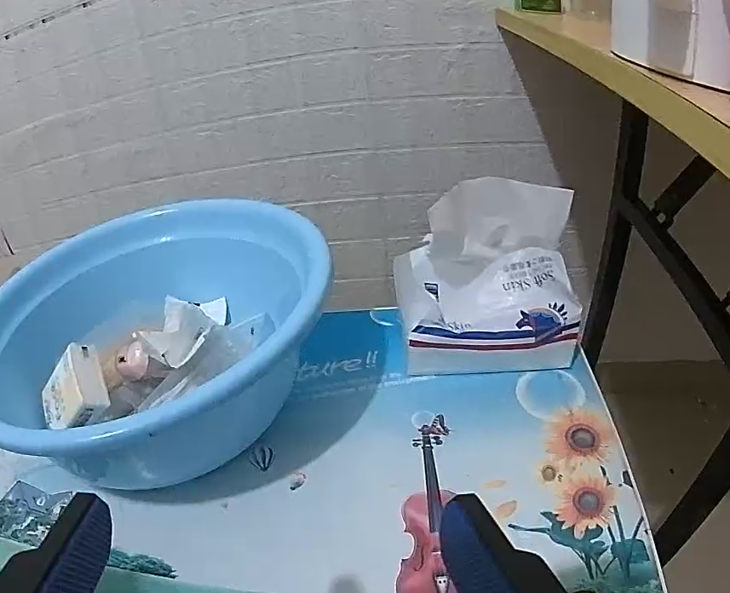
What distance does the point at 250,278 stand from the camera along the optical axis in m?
0.388

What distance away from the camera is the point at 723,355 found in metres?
0.423

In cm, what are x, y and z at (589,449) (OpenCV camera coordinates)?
(14.2, 8.9, 29.3)

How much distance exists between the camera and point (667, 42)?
281 millimetres

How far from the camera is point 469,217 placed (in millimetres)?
327

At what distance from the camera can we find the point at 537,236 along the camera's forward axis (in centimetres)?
33.8

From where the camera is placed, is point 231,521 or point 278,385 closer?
point 231,521

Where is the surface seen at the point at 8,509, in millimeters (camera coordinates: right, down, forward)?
(-234, 138, 266)

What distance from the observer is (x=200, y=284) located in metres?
0.405

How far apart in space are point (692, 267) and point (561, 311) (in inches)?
12.18

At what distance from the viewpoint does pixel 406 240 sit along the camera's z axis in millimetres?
841

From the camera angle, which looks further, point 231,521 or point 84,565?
point 231,521

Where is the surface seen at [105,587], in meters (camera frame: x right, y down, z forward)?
(-0.137, 0.157, 0.225)

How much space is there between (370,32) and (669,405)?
0.930 meters

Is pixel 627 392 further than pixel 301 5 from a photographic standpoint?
Yes

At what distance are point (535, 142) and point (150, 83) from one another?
57.1cm

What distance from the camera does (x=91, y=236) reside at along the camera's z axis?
0.380 metres

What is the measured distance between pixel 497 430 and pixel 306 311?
0.478 feet

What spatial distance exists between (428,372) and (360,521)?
0.122 meters

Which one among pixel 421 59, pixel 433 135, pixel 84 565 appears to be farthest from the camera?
pixel 433 135

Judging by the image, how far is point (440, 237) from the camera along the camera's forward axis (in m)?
0.311

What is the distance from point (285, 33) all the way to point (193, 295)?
0.436 meters

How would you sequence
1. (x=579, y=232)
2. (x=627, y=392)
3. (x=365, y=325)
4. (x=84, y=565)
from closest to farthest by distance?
(x=84, y=565)
(x=365, y=325)
(x=579, y=232)
(x=627, y=392)
